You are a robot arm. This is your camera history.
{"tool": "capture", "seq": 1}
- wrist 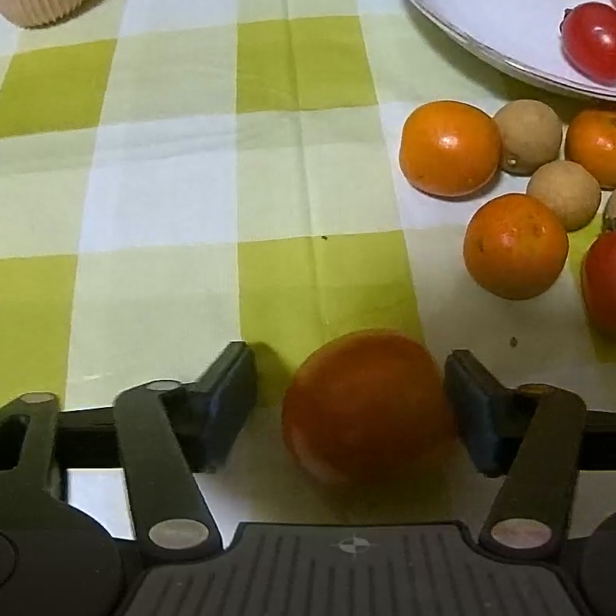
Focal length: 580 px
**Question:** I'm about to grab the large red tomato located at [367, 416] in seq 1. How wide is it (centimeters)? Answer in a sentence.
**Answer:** The real-world width of the large red tomato located at [367, 416] in seq 1 is close to 3.8 cm.

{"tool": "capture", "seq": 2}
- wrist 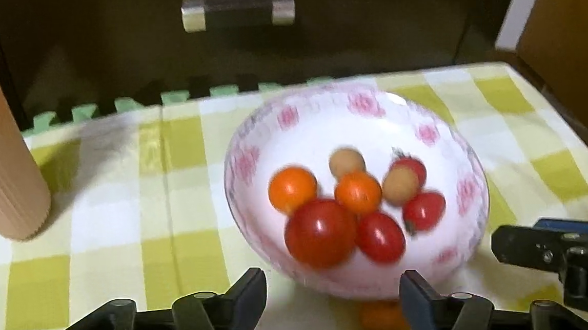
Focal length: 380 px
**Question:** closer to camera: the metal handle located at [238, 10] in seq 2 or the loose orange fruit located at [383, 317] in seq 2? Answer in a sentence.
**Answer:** When the metal handle located at [238, 10] in seq 2 and the loose orange fruit located at [383, 317] in seq 2 are compared by distance to the camera, the closer is the loose orange fruit.

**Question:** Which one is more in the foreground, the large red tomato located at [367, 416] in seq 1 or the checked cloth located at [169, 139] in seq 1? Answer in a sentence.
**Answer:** Of the large red tomato located at [367, 416] in seq 1 and the checked cloth located at [169, 139] in seq 1, nearest the camera position is the large red tomato.

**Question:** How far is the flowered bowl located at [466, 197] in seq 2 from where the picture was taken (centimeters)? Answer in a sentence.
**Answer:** The flowered bowl located at [466, 197] in seq 2 appears at a camera distance of 25.9 cm.

